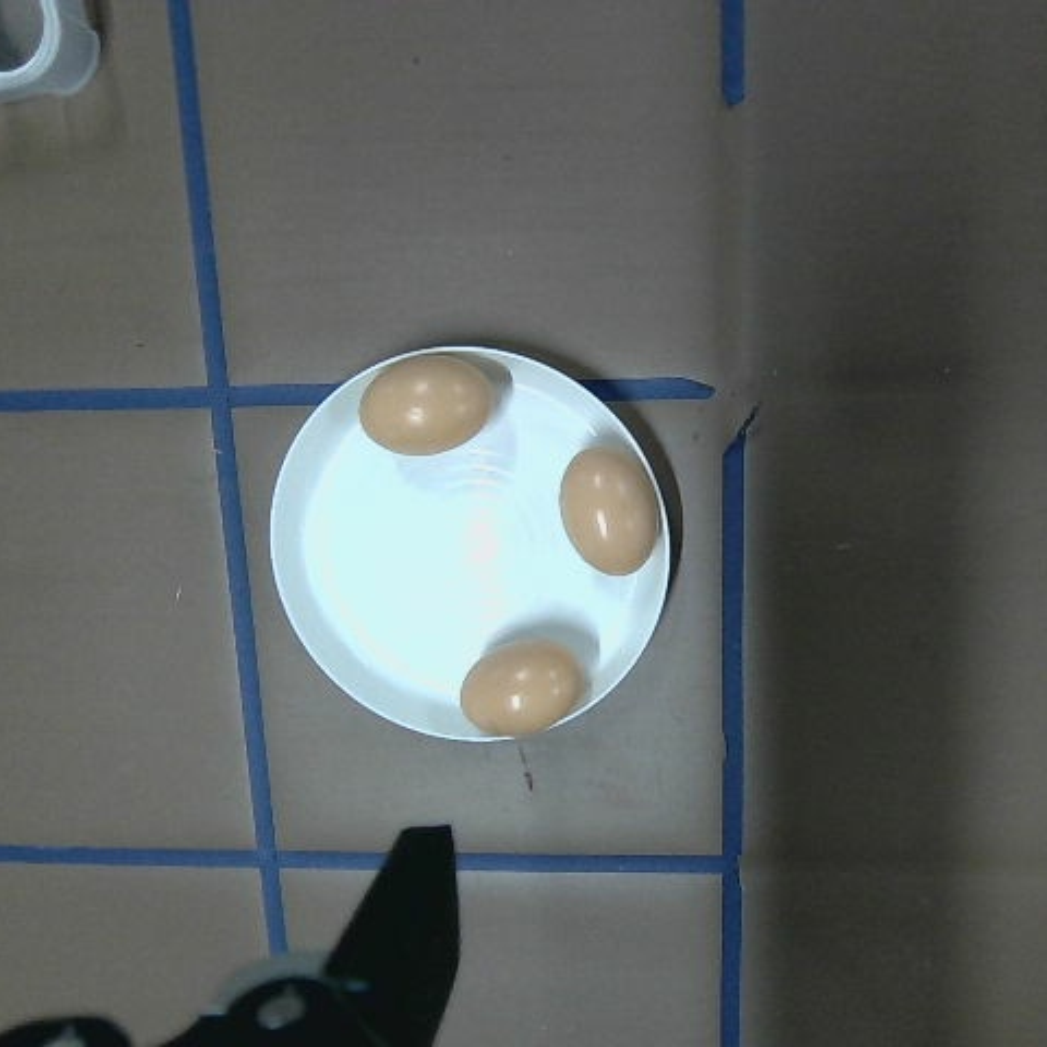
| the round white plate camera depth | 475 mm |
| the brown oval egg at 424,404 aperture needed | 56 mm |
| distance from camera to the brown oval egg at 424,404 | 427 mm |
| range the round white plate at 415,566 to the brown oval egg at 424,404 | 87 mm |
